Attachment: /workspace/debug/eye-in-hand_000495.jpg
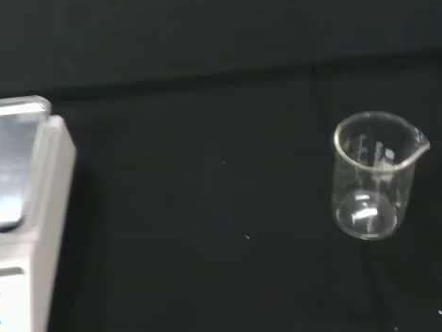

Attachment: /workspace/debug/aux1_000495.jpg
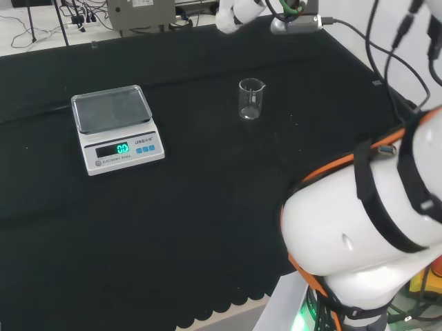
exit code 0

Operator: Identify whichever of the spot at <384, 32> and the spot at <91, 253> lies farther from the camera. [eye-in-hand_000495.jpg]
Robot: the spot at <384, 32>
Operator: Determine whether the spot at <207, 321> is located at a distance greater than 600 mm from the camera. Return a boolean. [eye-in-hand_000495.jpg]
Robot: false
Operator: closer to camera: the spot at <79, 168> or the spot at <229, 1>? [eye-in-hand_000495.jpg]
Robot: the spot at <79, 168>
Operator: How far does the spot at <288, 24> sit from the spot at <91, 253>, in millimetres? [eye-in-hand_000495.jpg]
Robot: around 388 mm
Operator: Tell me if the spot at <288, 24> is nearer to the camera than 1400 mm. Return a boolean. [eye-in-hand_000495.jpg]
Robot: true
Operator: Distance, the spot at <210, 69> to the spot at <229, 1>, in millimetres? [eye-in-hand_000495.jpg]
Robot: around 147 mm
